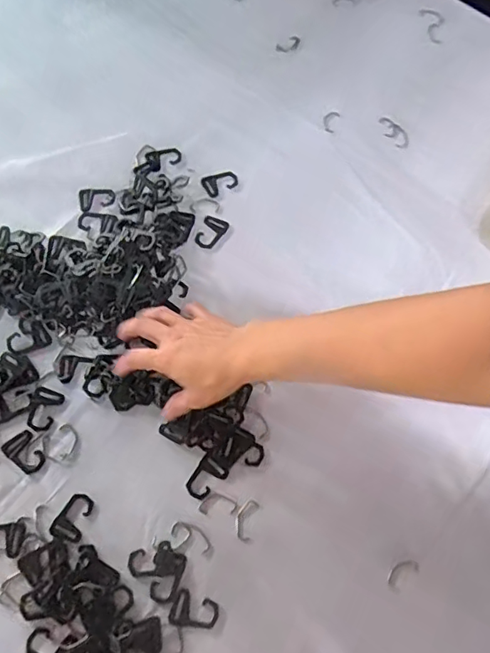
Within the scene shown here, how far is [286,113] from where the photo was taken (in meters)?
0.67

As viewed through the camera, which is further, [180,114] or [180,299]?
[180,114]

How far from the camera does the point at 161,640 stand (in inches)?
17.38

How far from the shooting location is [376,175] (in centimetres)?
62.7

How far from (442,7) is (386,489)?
67.7cm

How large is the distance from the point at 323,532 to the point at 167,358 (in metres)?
0.23

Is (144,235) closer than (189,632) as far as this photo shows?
No

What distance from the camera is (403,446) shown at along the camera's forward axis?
51.5cm

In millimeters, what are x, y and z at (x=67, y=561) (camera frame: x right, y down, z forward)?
(-162, 216, 461)

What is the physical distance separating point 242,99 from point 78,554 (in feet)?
1.91

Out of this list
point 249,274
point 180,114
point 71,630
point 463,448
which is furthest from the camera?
point 180,114

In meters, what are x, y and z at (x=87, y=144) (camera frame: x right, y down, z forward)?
(-0.199, -0.230, 0.636)

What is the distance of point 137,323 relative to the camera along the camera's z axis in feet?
1.55

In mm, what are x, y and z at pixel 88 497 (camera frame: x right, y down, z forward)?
(-150, 164, 483)

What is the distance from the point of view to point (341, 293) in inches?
22.64

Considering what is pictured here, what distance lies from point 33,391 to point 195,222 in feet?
0.84

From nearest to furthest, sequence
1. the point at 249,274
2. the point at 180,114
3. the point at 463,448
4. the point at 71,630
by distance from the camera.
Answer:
the point at 71,630 → the point at 463,448 → the point at 249,274 → the point at 180,114

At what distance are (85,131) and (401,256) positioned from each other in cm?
42.5

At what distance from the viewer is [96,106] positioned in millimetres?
653

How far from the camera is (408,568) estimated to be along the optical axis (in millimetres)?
470

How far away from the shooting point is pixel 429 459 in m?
0.51

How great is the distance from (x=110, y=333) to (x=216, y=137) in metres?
0.29

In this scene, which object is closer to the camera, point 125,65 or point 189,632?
point 189,632
